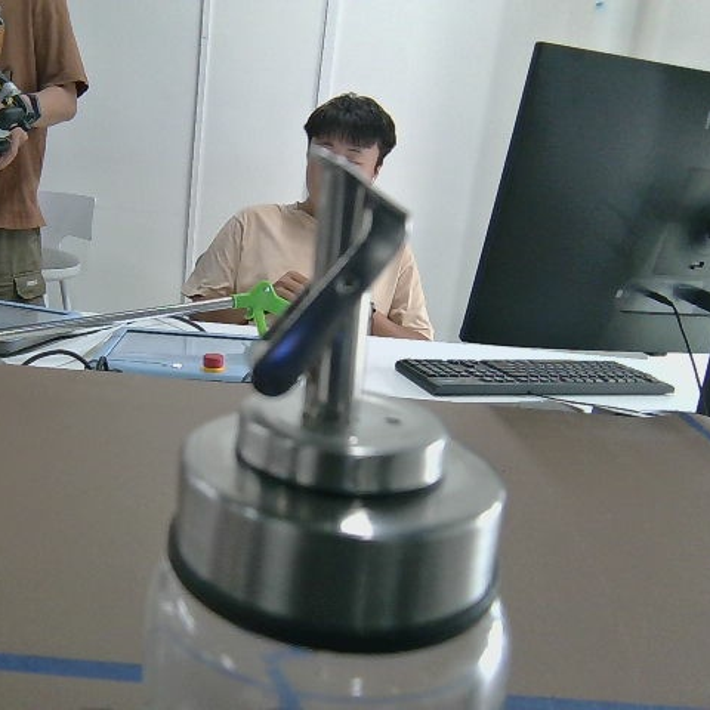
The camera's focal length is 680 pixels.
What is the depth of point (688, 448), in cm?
60.7
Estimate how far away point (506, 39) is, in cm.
236.4
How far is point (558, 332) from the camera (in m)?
0.793
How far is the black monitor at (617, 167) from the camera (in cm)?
73.1
